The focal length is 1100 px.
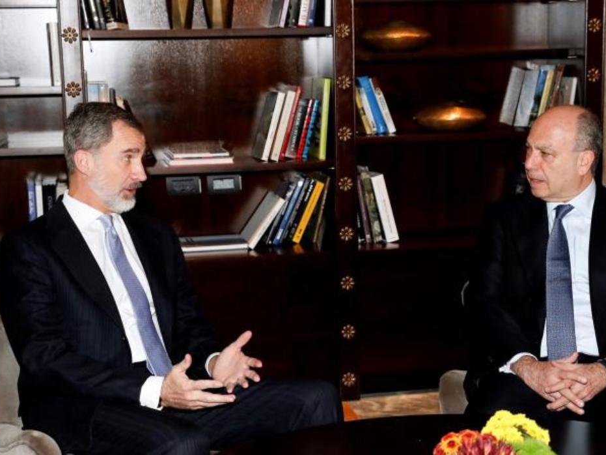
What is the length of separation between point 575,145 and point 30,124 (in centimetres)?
227

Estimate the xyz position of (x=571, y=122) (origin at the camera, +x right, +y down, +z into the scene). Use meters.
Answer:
(0.77, -0.30, 3.13)

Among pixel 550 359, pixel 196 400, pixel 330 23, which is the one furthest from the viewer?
pixel 330 23

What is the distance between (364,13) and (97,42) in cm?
109

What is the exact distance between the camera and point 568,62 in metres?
4.47

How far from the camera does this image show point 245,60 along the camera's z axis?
4486 millimetres

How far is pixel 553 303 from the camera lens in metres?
3.07

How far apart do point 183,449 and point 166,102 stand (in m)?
2.19

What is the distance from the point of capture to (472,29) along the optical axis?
4.59m

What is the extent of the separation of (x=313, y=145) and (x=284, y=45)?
1.48ft

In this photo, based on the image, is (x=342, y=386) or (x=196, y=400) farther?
(x=342, y=386)

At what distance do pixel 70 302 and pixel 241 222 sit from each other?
1.86m

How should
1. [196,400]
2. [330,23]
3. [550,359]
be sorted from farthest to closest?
[330,23] → [550,359] → [196,400]

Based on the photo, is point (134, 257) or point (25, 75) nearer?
point (134, 257)

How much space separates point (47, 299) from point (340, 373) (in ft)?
6.05

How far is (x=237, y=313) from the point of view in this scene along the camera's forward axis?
4.26 m

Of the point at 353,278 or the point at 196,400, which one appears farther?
the point at 353,278

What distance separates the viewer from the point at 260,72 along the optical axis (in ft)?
14.7

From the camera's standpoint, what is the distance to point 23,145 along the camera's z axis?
434 centimetres

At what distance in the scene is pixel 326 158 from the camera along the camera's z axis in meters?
4.28

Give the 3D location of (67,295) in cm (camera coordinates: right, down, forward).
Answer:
(-59, 17, 276)

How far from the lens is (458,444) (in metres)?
1.87

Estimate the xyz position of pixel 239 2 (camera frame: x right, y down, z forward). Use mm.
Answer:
(-256, -900, 4427)
